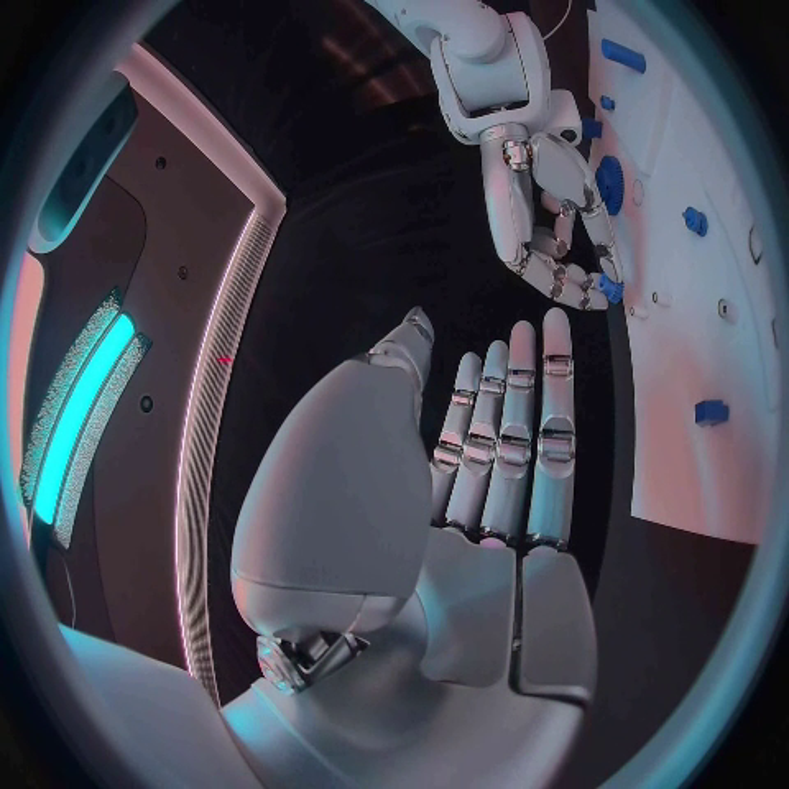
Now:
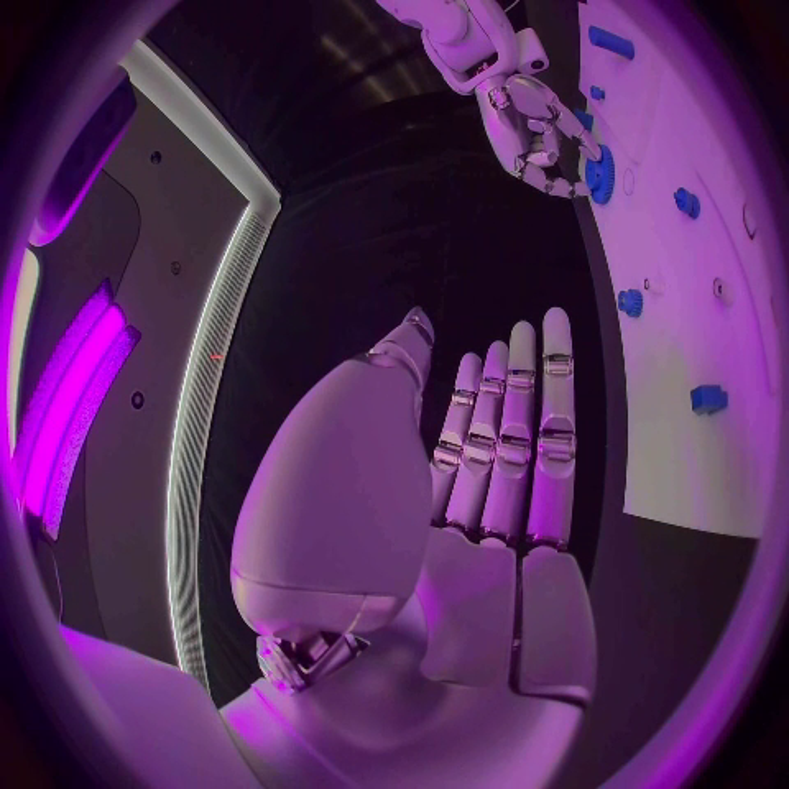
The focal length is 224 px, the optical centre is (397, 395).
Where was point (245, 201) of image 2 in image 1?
[251, 205]
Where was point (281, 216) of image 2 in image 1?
[287, 219]
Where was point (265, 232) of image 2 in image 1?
[271, 235]
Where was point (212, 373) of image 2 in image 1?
[221, 377]
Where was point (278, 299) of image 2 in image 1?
[286, 303]
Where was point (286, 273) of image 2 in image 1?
[294, 276]
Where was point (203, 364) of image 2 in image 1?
[211, 367]
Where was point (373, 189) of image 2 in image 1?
[380, 192]
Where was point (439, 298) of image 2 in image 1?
[448, 301]
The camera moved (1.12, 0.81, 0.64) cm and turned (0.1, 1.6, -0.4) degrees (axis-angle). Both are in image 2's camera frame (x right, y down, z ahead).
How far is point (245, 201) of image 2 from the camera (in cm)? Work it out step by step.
Match in image 1: (251, 205)
Lens distortion: too large to triangulate
Estimated depth ≈ 113.1 cm
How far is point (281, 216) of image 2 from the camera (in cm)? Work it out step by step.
Match in image 1: (287, 219)
Lens distortion: too large to triangulate
Estimated depth ≈ 128.4 cm
